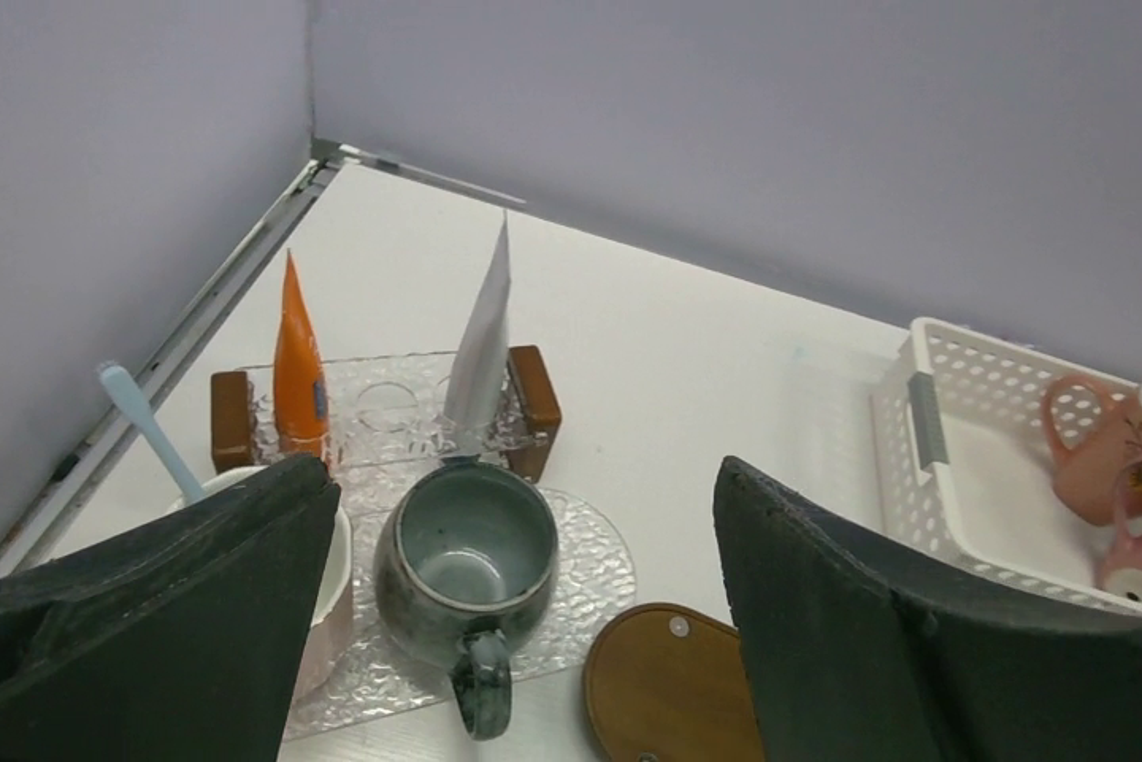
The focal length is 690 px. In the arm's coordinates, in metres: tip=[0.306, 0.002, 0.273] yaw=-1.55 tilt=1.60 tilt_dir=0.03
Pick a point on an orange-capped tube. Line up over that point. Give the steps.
Orange-capped tube: pixel (297, 365)
Spot straight below the gripper: (435, 756)
Error right in the picture ≈ -0.092 m
Error up in the picture ≈ 0.141 m
Picture right, in the arm's axes = (cos(yaw), sin(yaw)) = (cos(-1.55), sin(-1.55)) = (0.021, -1.000)
Picture up, in the arm's axes = (-sin(yaw), cos(yaw)) = (1.000, 0.021)
Move = error right · picture right + error up · picture up = -0.092 · (0.021, -1.000) + 0.141 · (1.000, 0.021) = (0.139, 0.095) m
New position = tip + move = (0.306, 0.002) + (0.139, 0.095) = (0.445, 0.097) m
Distance to move = √(0.139² + 0.095²) = 0.168 m
Lined up before moving (within 0.02 m)? 0.168 ≥ 0.02, so no
